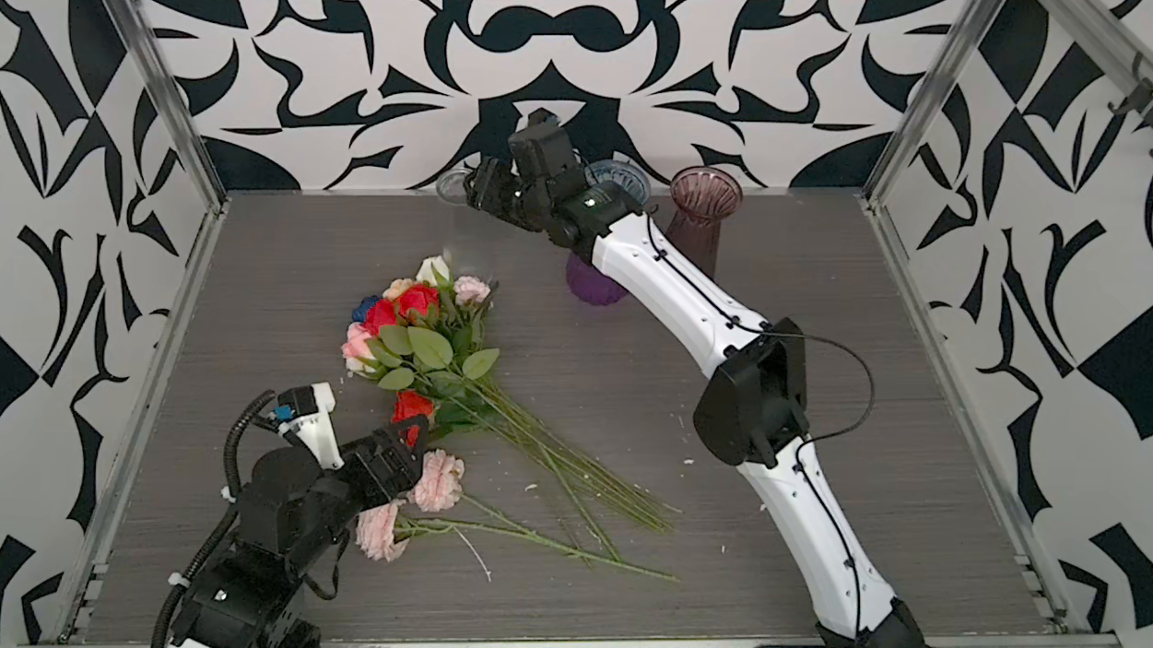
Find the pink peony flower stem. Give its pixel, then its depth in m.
(438, 500), 0.863 m
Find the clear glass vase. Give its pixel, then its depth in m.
(450, 188), 0.934 m
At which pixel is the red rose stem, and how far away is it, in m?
(409, 405), 0.928 m
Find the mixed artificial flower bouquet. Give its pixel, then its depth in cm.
(492, 465), 91.8 cm
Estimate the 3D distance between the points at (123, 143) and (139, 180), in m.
0.067
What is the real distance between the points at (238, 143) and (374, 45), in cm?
31.5
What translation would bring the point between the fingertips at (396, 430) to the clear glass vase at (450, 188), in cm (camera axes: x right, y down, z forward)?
4.8, -29.2, 13.4
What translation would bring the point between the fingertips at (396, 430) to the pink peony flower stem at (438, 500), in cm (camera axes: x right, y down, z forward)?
4.1, 10.0, 6.2
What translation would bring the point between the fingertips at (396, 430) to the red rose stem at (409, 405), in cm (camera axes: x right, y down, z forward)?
-0.5, -0.4, 12.8
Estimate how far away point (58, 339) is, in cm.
87.5
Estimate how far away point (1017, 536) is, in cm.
91.1
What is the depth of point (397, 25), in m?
1.040
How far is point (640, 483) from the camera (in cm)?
90.7
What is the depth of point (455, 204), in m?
0.956
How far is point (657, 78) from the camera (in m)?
1.124
